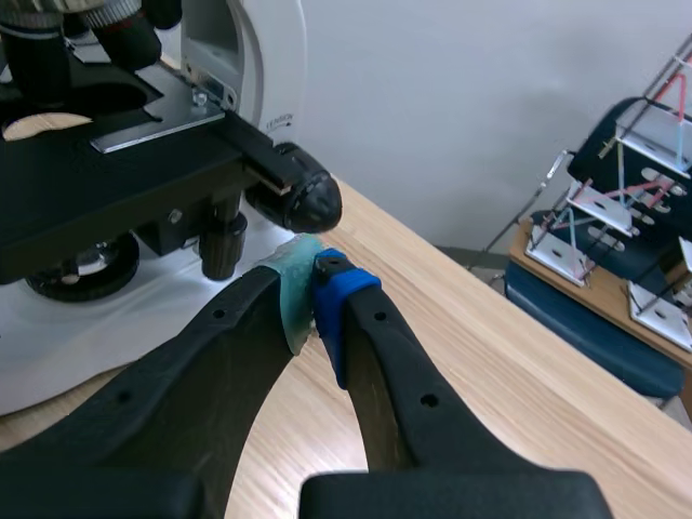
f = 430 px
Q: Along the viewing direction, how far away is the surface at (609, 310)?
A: 40.0 inches
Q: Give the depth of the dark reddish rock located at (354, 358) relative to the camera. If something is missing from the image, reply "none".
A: none
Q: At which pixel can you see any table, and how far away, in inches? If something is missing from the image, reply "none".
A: (476, 345), 16.8 inches
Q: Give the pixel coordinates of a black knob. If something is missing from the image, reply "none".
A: (306, 199)
